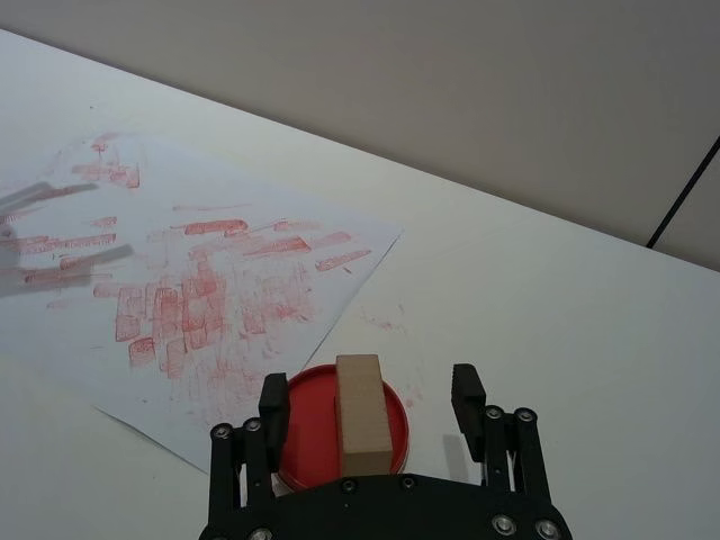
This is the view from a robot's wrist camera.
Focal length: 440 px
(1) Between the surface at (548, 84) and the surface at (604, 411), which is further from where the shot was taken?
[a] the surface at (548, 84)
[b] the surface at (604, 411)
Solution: [a]
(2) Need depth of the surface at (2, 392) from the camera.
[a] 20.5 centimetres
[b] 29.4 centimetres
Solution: [a]
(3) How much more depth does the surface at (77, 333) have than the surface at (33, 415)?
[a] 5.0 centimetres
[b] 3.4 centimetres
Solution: [b]
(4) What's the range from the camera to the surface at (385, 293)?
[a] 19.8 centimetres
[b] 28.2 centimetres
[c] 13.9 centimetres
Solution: [b]
